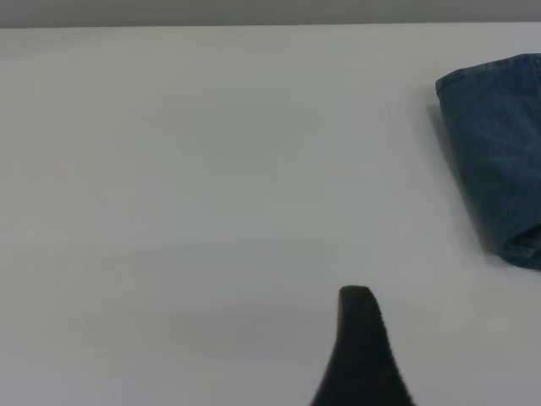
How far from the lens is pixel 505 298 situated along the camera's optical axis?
496 millimetres

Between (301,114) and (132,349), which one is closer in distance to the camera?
(132,349)

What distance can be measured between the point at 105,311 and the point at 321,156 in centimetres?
28.1

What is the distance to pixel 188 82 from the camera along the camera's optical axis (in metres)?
0.641

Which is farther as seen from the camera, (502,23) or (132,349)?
(502,23)

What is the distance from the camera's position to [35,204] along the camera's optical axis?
52.0 cm

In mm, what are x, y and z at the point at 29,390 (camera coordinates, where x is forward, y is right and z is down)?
(415, -196, 144)

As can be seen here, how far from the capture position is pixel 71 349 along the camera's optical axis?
0.435 metres

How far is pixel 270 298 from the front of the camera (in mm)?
471

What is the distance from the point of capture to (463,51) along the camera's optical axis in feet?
2.307

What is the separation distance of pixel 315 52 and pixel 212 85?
15.2 centimetres

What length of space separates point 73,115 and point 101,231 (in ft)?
0.560

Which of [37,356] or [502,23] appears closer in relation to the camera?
[37,356]

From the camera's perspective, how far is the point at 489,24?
743mm

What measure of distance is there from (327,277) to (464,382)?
0.483 ft

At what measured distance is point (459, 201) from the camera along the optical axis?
1.829 feet

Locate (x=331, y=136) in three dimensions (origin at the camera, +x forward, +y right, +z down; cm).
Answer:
(60.1, 6.4, -8.5)
